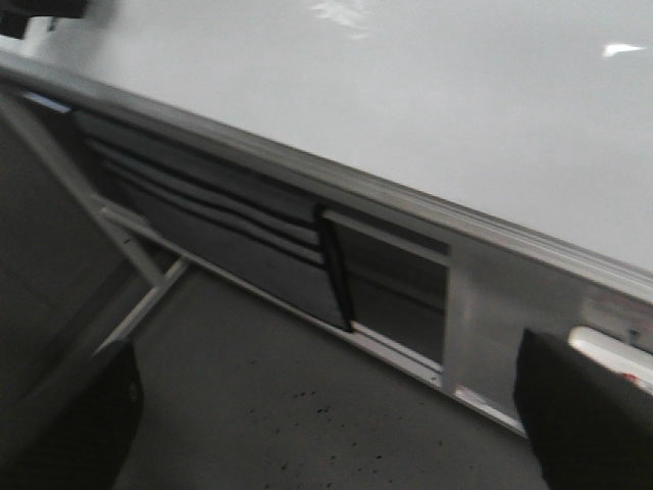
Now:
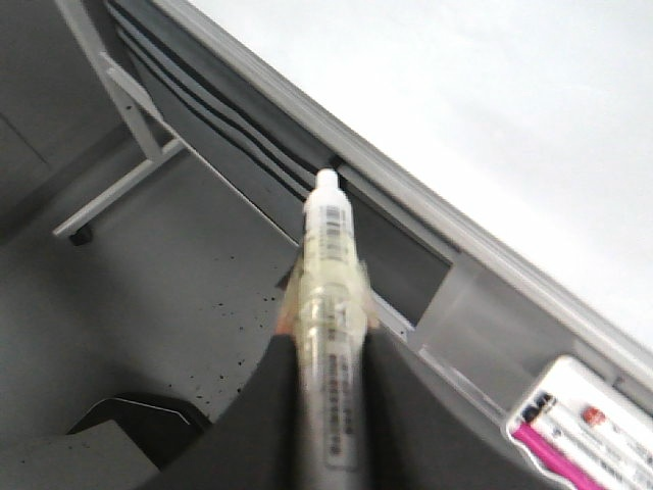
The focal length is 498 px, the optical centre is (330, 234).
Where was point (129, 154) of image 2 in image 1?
[135, 288]
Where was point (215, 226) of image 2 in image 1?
[230, 335]
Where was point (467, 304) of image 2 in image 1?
[476, 308]
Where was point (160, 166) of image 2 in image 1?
[167, 291]
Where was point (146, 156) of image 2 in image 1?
[151, 285]
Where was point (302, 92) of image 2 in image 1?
[271, 142]
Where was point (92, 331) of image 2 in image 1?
[126, 473]
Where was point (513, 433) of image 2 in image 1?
hidden
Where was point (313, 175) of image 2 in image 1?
[306, 229]
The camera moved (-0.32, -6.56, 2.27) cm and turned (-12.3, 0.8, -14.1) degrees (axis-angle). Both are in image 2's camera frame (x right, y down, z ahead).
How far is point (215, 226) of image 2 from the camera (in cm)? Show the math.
Match in image 1: (230, 335)
Lens distortion: small
With the camera's turn undone = (230, 335) rotated by (12.3, -0.8, 14.1) degrees = (216, 200)
Shift in y = 200 - 226 = -26 px
Pixels from centre = 200 - 234 = -34 px
Depth = (focal length * move down - pixels from centre * move ahead) / shift = (498 * (-6.56) - (-34) * 2.27) / (-26) = (-3266.88 - (-77.18)) / (-26) = -3189.7 / (-26) = 122.7 cm
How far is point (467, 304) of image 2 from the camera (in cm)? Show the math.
Match in image 1: (476, 308)
Lens distortion: small
With the camera's turn undone = (476, 308) rotated by (12.3, -0.8, 14.1) degrees = (457, 233)
Shift in y = 233 - 304 = -71 px
Pixels from centre = 233 - 234 = -1 px
Depth = (focal length * move down - pixels from centre * move ahead) / shift = (498 * (-6.56) - (-1) * 2.27) / (-71) = (-3266.88 - (-2.27)) / (-71) = -3264.61 / (-71) = 46.0 cm
